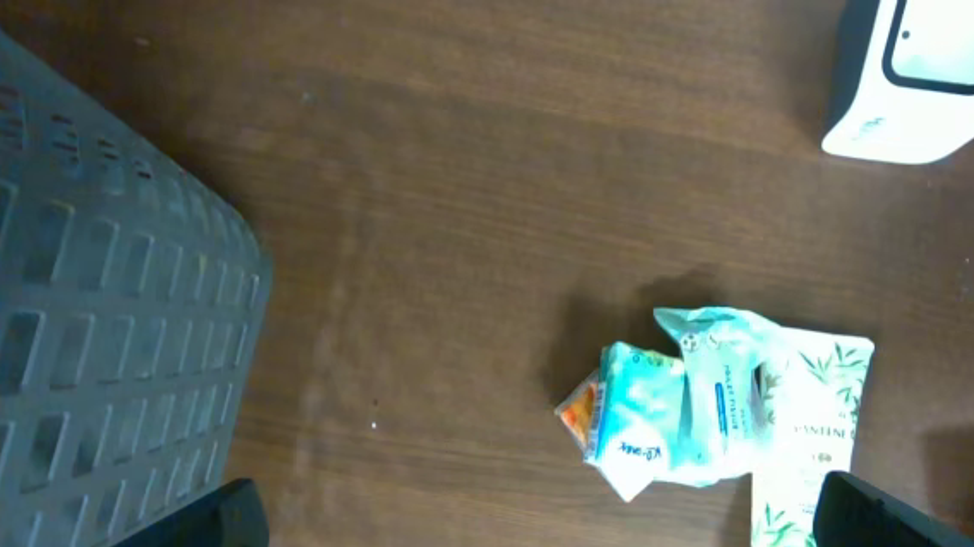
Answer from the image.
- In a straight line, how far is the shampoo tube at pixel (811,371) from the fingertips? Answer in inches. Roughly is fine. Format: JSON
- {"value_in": 13}
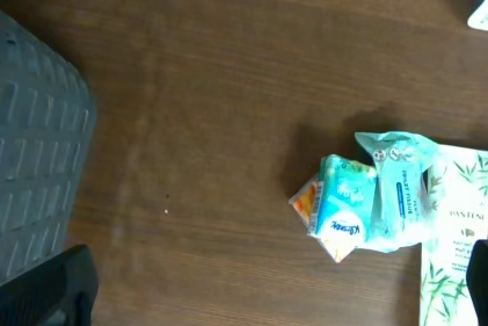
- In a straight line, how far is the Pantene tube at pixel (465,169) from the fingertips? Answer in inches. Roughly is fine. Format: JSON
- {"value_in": 13}
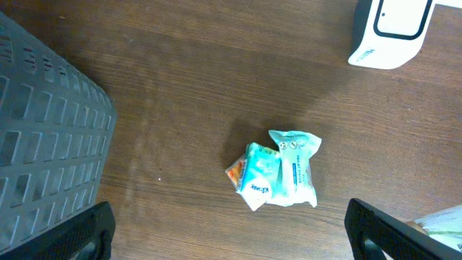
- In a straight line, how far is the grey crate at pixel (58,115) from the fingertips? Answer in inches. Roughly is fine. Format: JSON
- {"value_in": 9}
